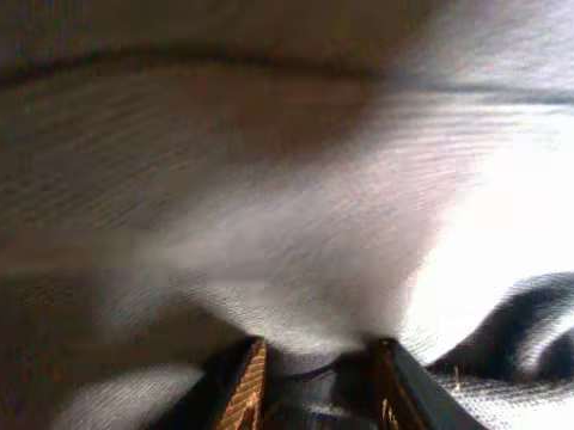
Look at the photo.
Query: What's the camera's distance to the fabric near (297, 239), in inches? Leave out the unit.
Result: 3.2
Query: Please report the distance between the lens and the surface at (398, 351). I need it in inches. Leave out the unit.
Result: 3.2
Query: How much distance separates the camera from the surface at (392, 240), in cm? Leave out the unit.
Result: 8.4
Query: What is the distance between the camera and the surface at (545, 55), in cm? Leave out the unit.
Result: 6.9
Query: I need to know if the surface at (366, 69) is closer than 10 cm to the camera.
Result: Yes
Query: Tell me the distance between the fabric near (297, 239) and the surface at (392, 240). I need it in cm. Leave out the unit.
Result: 2.1
